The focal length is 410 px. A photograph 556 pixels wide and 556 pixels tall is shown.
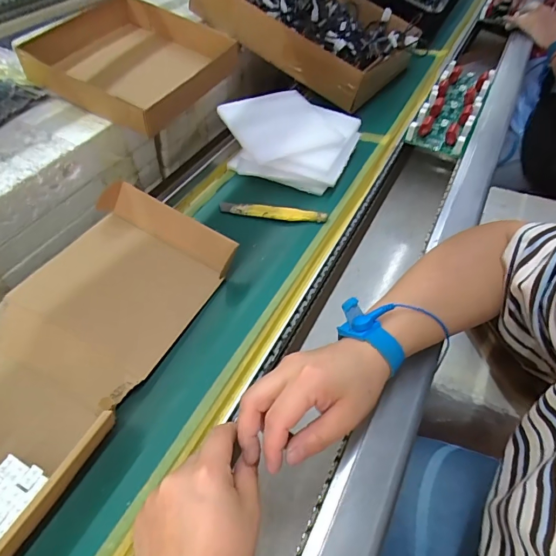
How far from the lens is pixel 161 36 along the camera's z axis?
2.160 feet

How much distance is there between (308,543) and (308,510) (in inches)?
4.76

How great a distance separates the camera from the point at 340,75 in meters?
0.648

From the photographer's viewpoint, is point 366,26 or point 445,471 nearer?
point 445,471

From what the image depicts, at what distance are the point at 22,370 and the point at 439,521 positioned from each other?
444mm

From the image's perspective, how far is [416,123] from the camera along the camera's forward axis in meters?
0.638

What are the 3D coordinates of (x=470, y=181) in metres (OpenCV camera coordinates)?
(0.267, -0.134, 0.569)

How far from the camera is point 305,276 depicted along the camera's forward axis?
44.9cm

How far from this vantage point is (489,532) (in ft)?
0.950

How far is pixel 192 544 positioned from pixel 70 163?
0.460 metres

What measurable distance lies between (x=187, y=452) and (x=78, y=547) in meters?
0.091

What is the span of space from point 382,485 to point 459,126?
56.4 cm

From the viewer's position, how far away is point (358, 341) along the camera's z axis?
0.329 metres

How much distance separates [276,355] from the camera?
402mm

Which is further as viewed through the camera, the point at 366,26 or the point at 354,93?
the point at 366,26

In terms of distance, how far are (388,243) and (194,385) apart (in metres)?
0.399

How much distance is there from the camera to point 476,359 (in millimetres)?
643

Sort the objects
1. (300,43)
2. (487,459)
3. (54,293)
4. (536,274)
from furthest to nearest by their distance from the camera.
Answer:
(300,43) > (487,459) > (54,293) > (536,274)

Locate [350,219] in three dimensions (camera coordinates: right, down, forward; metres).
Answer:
(0.091, -0.074, 0.516)

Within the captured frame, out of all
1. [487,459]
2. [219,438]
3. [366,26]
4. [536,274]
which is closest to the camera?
[219,438]

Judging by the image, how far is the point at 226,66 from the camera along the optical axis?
611 mm

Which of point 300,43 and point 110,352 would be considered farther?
point 300,43

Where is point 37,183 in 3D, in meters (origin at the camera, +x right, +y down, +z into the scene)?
(-0.282, -0.111, 0.482)
